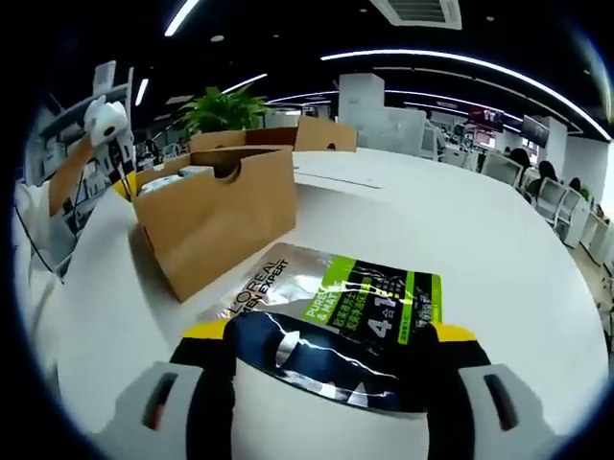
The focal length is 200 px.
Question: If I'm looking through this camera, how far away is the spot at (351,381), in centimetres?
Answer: That's 8.8cm.

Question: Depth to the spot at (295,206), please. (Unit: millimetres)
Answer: I'd estimate 224mm.

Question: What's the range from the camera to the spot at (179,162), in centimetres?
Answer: Roughly 31.4cm.

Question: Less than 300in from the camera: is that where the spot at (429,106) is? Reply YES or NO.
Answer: YES

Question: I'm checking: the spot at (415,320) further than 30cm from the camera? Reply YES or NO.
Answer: NO

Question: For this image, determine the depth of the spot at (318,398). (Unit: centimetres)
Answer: Estimated at 8.0cm.

